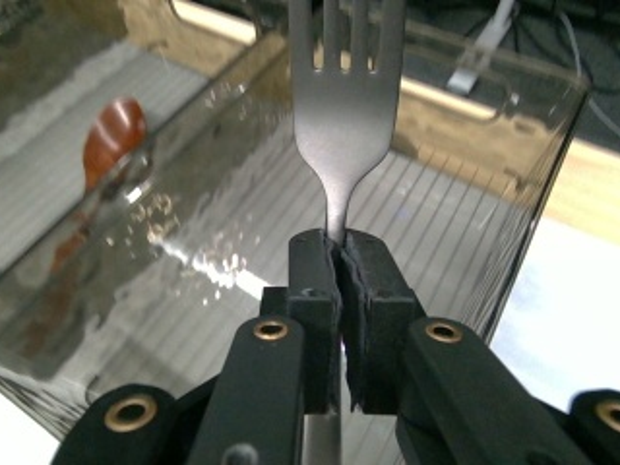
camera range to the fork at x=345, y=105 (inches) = 3.6
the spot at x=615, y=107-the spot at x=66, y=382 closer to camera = spot at x=66, y=382
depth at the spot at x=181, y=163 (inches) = 8.7
